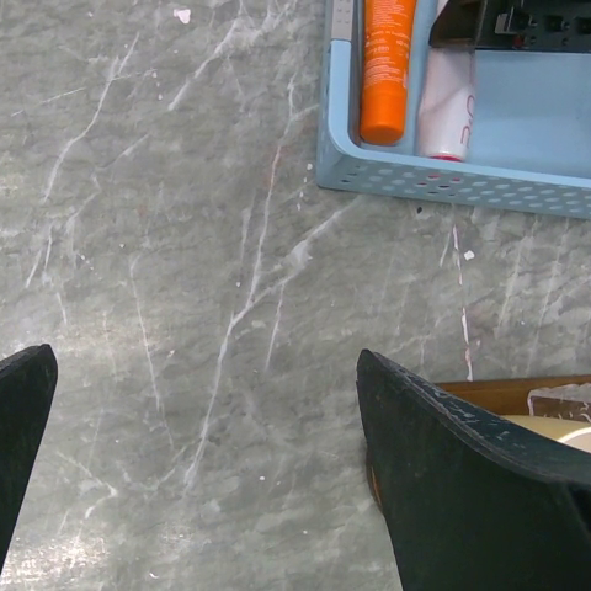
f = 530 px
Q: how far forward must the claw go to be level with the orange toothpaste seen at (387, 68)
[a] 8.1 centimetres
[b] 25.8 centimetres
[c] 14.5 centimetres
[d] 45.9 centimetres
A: [b]
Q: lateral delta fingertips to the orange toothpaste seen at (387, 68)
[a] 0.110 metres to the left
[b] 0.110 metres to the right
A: [b]
